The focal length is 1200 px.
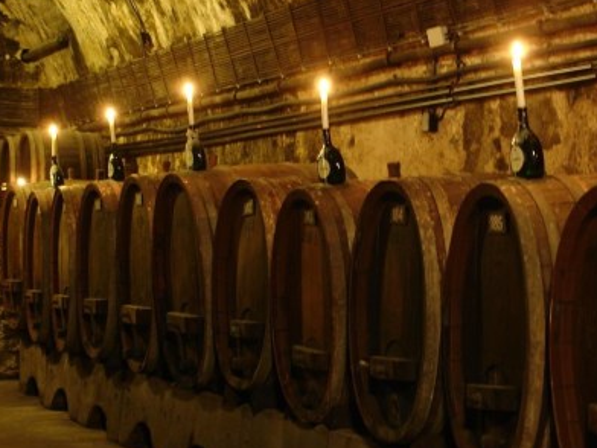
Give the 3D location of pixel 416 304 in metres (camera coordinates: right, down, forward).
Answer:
(0.42, 0.28, 4.22)

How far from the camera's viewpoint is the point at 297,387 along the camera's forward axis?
16.2 ft

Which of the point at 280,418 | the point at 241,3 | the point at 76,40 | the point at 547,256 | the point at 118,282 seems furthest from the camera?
the point at 76,40

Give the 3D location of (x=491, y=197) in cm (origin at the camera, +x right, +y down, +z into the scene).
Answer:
(60, -8, 371)

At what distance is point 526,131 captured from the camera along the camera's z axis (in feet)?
13.0

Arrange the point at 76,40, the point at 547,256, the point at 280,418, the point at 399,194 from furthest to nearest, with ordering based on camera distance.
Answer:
the point at 76,40, the point at 280,418, the point at 399,194, the point at 547,256

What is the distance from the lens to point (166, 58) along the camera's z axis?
942 centimetres

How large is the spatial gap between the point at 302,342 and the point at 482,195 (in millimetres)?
1467

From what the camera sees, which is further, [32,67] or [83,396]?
[32,67]

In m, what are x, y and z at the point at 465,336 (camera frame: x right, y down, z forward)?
(0.54, 0.36, 3.83)

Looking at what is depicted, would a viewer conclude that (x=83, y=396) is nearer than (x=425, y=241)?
No

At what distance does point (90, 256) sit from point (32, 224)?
47.9 inches

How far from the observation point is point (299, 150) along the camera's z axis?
7.40m

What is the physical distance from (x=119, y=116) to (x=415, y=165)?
5.07m

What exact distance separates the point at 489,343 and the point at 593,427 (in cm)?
64

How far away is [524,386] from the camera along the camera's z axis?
3486 mm

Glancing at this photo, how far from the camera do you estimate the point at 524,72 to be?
5186 mm

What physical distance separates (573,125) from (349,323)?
4.35 feet

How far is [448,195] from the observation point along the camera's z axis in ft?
13.6

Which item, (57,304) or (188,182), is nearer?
(188,182)

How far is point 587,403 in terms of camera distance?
10.8 ft

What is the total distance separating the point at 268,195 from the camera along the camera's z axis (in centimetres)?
519

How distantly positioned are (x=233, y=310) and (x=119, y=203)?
136 cm
